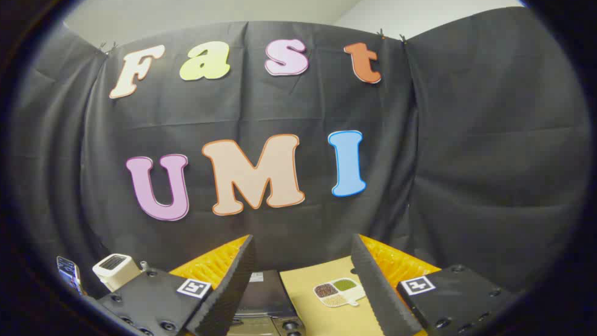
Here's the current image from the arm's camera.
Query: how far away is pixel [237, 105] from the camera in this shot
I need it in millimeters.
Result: 712 mm
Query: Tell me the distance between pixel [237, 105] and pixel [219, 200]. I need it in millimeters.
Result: 421 mm
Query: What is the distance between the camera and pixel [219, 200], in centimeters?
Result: 69 cm
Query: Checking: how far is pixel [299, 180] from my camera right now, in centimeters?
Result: 77 cm
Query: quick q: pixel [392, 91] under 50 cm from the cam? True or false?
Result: false
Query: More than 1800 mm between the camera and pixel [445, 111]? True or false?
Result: false
